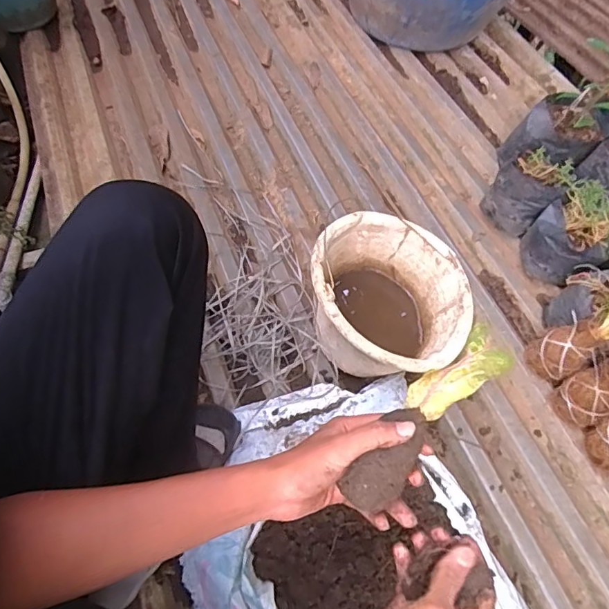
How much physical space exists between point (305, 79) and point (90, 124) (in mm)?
529

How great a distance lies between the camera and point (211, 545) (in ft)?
2.086

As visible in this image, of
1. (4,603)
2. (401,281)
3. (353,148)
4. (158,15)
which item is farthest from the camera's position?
(158,15)

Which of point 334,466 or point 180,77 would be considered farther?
point 180,77

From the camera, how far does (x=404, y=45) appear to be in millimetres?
1270

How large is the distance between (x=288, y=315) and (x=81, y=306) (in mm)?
462

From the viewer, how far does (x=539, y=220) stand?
0.929 m

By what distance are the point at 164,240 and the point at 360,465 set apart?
25.0cm

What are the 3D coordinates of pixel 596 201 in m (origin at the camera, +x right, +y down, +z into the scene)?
(0.508, -0.183, 0.898)

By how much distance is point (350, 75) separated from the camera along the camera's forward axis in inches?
48.58

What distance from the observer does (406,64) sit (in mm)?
1273

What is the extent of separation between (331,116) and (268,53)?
10.83 inches

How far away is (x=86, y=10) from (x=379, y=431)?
131.9 centimetres

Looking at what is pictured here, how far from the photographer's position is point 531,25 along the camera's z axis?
1.411 metres

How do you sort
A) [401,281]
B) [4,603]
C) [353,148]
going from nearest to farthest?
1. [4,603]
2. [401,281]
3. [353,148]

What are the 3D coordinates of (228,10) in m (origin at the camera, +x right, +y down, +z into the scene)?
(-0.208, -0.806, 1.294)

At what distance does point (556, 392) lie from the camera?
83.7cm

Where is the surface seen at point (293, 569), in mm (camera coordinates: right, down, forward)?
(-16, 323, 631)

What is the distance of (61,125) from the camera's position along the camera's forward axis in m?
1.020

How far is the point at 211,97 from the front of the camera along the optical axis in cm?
114.7

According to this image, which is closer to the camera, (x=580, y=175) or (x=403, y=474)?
(x=403, y=474)

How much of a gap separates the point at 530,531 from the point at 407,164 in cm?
73.4

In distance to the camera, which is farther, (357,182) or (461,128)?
(461,128)
